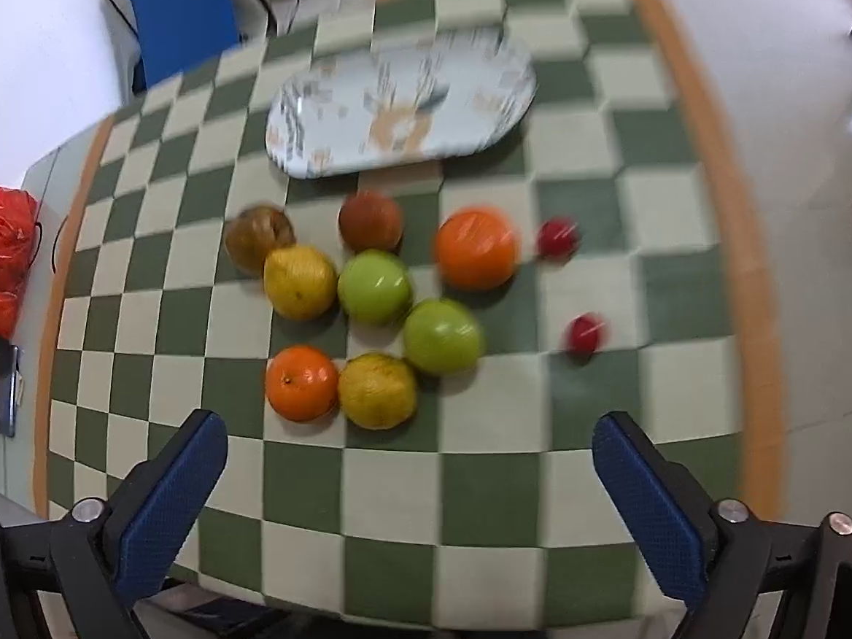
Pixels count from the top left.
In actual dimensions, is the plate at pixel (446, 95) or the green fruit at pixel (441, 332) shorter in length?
green fruit
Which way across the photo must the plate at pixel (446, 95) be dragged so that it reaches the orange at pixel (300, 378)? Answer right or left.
left
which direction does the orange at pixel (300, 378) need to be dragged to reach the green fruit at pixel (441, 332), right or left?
right
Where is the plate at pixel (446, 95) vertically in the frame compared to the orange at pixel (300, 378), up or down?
up
